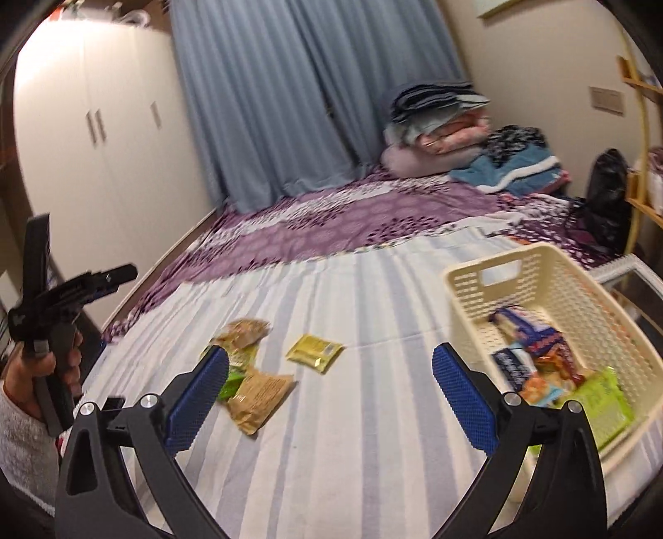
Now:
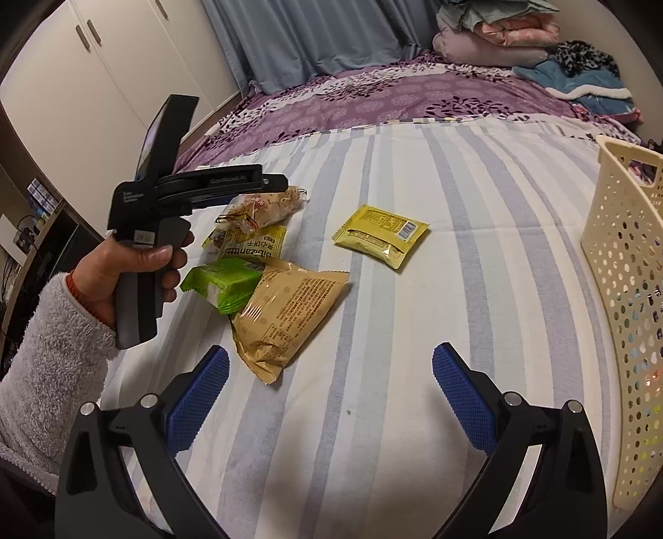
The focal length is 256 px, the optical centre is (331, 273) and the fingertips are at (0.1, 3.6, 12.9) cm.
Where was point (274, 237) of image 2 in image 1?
[250, 354]
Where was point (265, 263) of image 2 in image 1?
[246, 369]
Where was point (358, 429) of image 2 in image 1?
[300, 455]
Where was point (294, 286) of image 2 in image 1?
[263, 382]
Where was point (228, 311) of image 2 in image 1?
[225, 396]
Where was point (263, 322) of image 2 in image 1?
[246, 401]
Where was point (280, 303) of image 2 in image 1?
[255, 391]
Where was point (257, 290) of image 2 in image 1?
[241, 385]
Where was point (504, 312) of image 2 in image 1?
[385, 390]
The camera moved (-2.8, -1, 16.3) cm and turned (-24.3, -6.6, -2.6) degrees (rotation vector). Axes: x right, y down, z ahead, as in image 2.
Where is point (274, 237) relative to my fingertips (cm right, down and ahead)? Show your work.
In image 1: (250, 354)
Lens distortion: small
With the camera's turn undone = (250, 354) rotated by (24.3, 6.6, 2.6) degrees = (283, 239)
Disparity in x = 283 - 274 = 9 px, too small to triangulate
Depth: about 27.7 cm
Right of the camera: about -6.3 cm
Down from the camera: about -4.0 cm
From the fingertips = (right, down, depth) - fingertips = (-6.3, -4.0, 27.7) - (0.1, 3.6, 12.9) = (-6.4, -7.6, 14.8) cm
Would closing now pinch that exact spot? no
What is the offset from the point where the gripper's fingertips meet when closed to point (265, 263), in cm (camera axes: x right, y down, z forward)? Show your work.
In image 1: (246, 369)
Lens distortion: too large to triangulate
Depth: about 23.9 cm
Right of the camera = (x - centre x) * depth / focal length = (265 - 331) * 23.9 / 256 = -6.2 cm
Down from the camera = (y - centre y) * depth / focal length = (263 - 273) * 23.9 / 256 = -0.9 cm
From the fingertips = (right, down, depth) - fingertips = (-6.2, -0.9, 23.9) - (0.1, 3.6, 12.9) = (-6.3, -4.5, 11.0) cm
Would closing now pinch that exact spot? no
